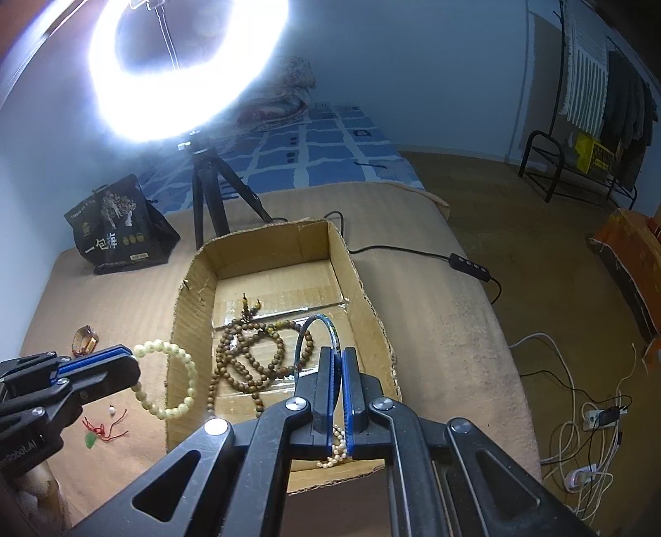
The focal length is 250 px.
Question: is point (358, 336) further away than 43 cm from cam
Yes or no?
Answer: No

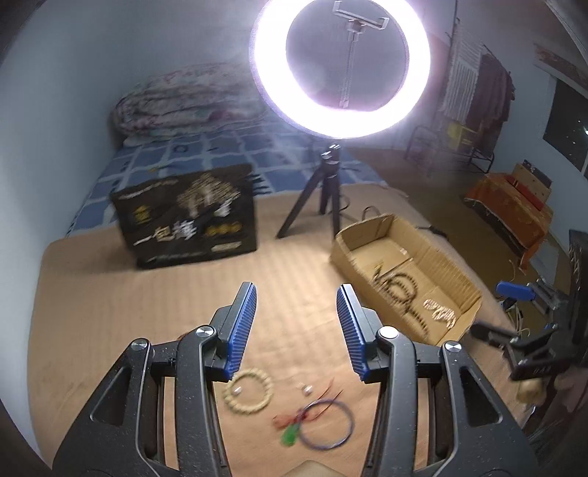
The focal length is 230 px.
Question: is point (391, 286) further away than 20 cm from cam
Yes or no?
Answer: Yes

